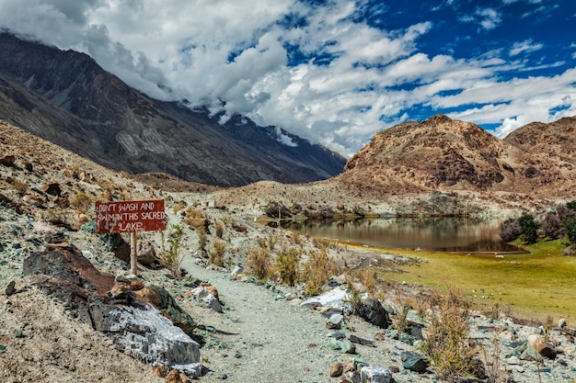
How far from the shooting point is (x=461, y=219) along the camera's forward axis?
79938 millimetres

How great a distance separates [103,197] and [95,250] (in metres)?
11.3

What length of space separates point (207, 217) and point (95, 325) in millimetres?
22498

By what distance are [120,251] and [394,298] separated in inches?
388

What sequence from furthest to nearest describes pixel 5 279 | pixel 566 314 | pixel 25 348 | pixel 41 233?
1. pixel 566 314
2. pixel 41 233
3. pixel 5 279
4. pixel 25 348

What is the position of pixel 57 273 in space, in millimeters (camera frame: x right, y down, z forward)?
(-3784, 1344, 6504)

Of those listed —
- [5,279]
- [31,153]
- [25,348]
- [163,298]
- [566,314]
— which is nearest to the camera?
[25,348]

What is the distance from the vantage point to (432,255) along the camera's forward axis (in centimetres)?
3294

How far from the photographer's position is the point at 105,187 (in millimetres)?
24781

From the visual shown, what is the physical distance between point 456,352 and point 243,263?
540 inches

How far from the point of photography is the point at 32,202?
1330 centimetres

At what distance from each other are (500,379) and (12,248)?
979cm

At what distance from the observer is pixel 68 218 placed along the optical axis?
13195 millimetres

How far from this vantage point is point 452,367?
6984 millimetres

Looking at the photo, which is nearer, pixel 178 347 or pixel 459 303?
pixel 178 347

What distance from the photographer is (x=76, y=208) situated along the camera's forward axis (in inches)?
608

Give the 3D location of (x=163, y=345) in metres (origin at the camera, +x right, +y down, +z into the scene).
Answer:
(-1.95, 2.42, 6.20)

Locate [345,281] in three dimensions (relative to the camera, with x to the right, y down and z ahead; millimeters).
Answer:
(2199, 3448, 15148)

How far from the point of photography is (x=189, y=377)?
241 inches

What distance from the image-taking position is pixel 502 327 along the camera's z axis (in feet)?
38.3

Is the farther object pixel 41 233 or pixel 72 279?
pixel 41 233

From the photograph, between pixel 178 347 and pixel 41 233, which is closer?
pixel 178 347

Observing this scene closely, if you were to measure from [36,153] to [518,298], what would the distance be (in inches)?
1153
